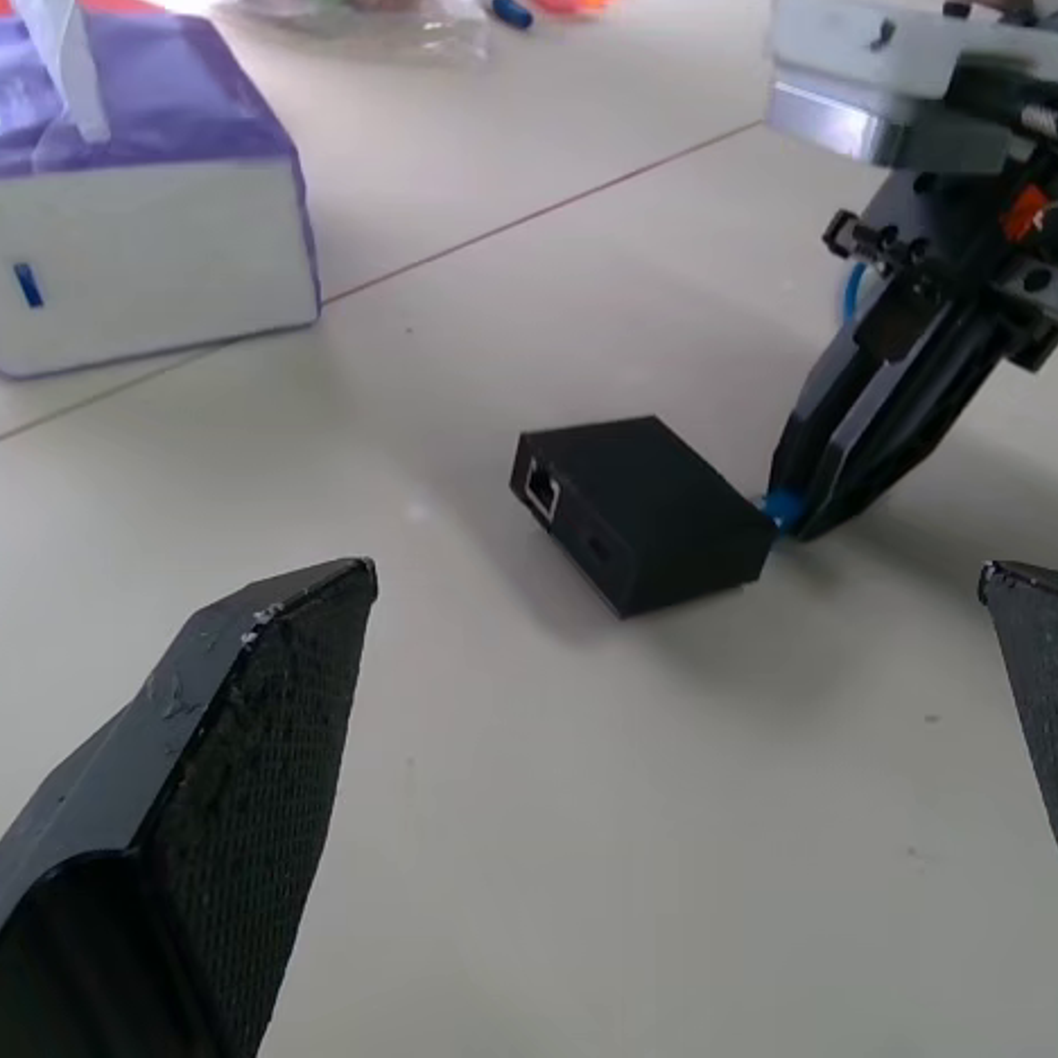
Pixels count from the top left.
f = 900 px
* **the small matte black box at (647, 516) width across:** 2 inches
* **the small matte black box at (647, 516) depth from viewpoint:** 8 inches
